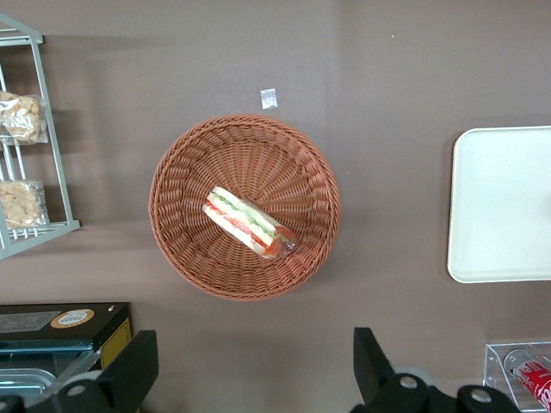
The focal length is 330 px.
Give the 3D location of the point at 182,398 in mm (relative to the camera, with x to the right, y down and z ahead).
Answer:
(-185, 360, 638)

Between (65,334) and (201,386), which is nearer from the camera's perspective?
(65,334)

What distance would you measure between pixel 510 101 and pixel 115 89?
639mm

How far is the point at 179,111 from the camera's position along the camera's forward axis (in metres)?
0.544

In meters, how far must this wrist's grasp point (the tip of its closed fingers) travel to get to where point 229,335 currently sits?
0.490

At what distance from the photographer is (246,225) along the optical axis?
1.545 ft

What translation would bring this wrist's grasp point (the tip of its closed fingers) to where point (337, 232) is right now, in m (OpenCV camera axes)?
(0.105, -0.019, 0.357)

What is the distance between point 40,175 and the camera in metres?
0.564

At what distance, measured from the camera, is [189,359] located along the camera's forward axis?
0.623 meters

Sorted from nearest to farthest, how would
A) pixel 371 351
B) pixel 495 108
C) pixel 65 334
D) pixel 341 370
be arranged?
1. pixel 371 351
2. pixel 65 334
3. pixel 495 108
4. pixel 341 370

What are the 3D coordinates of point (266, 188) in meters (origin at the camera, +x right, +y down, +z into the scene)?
(-0.019, -0.039, 0.549)

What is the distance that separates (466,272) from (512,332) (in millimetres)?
151

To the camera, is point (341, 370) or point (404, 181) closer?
point (404, 181)

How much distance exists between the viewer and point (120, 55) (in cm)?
52.9

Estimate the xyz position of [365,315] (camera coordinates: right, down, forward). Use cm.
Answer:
(15.8, 18.8, 60.3)

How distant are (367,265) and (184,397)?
42.9 centimetres

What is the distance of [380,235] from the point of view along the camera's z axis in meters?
0.575

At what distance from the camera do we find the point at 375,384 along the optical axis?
0.115 meters

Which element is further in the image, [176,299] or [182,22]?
[176,299]

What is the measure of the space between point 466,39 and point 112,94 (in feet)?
1.869

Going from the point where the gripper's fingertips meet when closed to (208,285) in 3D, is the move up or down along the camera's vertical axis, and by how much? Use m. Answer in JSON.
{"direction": "down", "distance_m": 0.067}

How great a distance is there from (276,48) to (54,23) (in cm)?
35.0

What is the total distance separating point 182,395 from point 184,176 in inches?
16.57

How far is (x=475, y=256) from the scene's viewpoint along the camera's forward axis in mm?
579

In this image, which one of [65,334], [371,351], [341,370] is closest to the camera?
[371,351]

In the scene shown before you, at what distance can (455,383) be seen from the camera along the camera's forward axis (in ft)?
2.051

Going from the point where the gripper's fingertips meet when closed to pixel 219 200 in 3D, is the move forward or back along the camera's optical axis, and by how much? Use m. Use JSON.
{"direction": "forward", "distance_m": 0.351}
